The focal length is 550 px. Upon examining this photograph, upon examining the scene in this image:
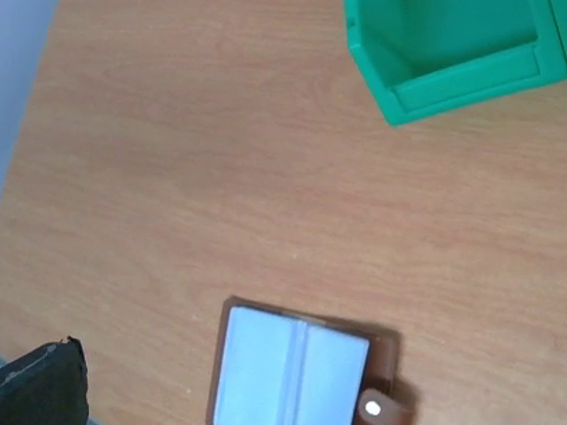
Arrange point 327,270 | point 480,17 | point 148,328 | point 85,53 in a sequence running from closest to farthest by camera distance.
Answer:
point 480,17, point 327,270, point 148,328, point 85,53

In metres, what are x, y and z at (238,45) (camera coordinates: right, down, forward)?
(-0.042, -0.156, 0.507)

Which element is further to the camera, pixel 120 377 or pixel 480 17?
pixel 120 377

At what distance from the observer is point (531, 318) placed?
0.326m

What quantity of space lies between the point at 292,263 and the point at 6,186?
44.4 cm

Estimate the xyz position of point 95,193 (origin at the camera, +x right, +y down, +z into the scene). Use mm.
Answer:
(-197, -21, 595)

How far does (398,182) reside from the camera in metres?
0.391

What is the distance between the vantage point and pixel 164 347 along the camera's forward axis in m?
0.502

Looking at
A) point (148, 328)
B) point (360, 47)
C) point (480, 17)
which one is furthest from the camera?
point (148, 328)

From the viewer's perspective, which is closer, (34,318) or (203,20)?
(203,20)

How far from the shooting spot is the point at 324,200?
42.5cm

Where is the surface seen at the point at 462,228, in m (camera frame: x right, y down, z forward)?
(0.120, 0.011, 0.358)

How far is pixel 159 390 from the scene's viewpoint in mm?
499

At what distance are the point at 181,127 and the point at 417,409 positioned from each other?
1.086 ft

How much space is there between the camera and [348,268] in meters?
0.405

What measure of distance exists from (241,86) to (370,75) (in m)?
0.179

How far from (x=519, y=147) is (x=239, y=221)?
0.773 feet

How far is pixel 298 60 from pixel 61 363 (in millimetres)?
403

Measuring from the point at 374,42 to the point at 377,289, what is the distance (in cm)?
17.1

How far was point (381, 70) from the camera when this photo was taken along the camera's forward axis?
1.149ft

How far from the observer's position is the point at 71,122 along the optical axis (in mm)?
641

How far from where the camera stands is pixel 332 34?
0.444 m
